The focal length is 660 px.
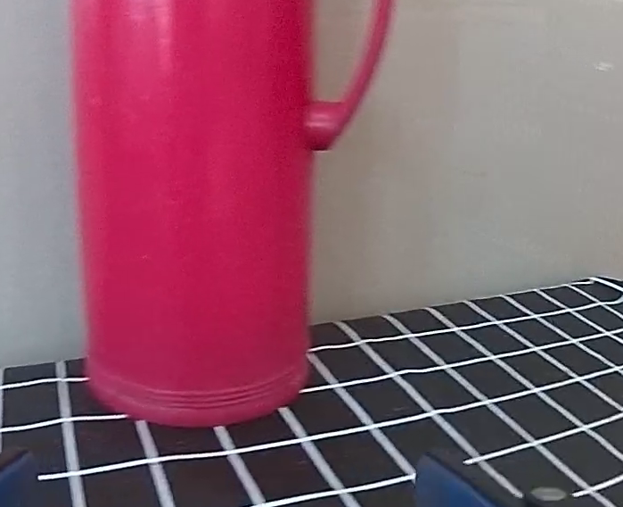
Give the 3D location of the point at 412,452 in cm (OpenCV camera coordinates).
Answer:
(5.3, 10.0, 32.6)

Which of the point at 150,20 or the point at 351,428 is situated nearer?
the point at 150,20

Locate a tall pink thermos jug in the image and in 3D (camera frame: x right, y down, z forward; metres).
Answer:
(196,87), at (-0.053, -0.079, 0.304)

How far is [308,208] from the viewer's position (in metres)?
0.359

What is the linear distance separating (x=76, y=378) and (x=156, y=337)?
0.082 meters

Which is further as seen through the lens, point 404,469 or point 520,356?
point 520,356

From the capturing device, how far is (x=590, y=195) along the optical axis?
0.588 meters

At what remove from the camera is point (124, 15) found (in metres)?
0.295

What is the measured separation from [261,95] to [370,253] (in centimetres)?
21.6

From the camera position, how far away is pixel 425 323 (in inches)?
19.14

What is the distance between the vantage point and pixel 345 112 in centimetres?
33.5

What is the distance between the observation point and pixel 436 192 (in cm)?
51.6

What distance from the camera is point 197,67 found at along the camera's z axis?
0.989 ft

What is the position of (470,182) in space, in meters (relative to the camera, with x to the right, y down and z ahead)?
(0.129, -0.058, 0.527)

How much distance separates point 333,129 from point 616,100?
14.86 inches

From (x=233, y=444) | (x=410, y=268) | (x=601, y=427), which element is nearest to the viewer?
(x=233, y=444)

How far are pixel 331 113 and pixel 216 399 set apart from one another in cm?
15.9

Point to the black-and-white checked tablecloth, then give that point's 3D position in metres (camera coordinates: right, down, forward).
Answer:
(334,409), at (0.014, 0.086, 0.364)

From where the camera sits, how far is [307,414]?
0.357 meters
